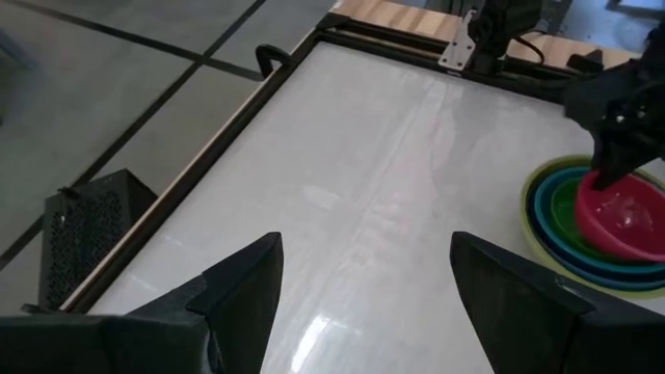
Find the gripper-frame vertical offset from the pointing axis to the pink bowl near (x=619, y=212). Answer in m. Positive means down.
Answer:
0.099
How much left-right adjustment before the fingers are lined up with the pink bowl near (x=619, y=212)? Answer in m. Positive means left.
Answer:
-0.315
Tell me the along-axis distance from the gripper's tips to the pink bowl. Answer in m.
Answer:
0.255
